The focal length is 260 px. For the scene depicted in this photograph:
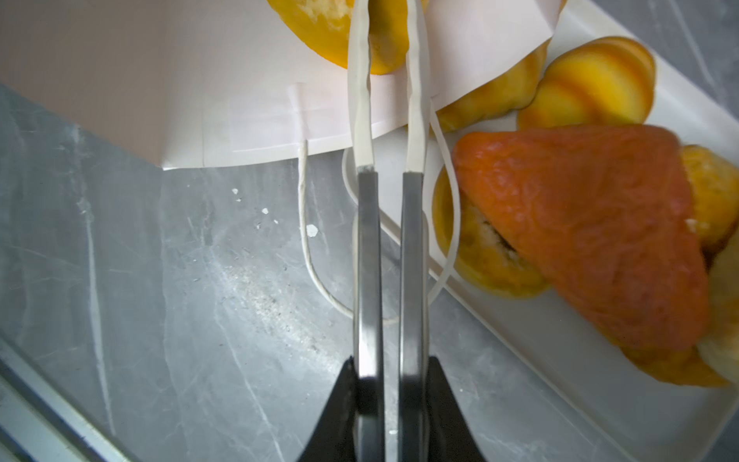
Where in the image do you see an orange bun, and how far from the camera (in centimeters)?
[584, 231], 10.8 centimeters

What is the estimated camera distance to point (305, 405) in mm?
194

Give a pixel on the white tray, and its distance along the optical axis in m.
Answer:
[564,361], 0.179 m

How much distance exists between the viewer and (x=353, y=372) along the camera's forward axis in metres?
0.076

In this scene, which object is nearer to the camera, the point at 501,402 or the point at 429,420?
the point at 429,420

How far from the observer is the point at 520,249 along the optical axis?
13.2cm

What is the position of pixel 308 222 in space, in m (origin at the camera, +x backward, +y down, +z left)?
(-0.201, -0.007, 0.044)

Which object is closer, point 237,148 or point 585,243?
point 585,243

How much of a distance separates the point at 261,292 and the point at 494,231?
0.542ft

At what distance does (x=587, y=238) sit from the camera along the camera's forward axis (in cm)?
10.8

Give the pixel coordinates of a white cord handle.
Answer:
(302,207)

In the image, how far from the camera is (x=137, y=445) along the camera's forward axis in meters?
0.202

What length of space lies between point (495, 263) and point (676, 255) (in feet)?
0.246

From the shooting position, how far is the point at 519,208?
0.398 ft

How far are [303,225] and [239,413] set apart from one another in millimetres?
132

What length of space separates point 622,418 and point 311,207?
0.260m

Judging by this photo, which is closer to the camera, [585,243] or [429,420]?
[429,420]

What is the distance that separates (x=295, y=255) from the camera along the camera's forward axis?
0.658 feet

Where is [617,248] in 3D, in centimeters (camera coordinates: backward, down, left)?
(-10.4, 0.7, -10.5)

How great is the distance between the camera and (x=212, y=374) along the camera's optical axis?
0.658ft
